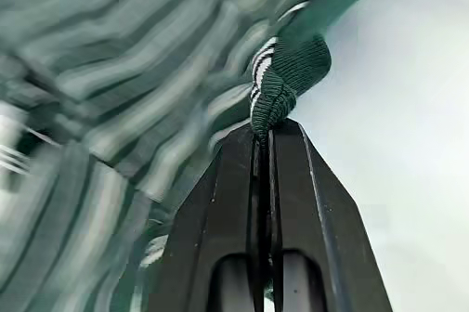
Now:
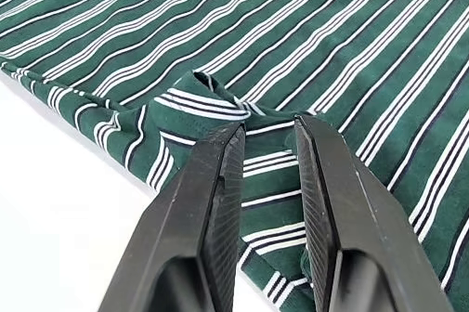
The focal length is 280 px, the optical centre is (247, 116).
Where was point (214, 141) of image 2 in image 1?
on the gripper
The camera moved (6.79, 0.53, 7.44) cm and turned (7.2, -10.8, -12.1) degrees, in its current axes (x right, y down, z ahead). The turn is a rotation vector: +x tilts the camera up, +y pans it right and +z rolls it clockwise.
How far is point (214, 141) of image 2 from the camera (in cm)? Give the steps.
In image 1: it moves with the camera, so can't triangulate
Estimated depth: about 7.9 cm
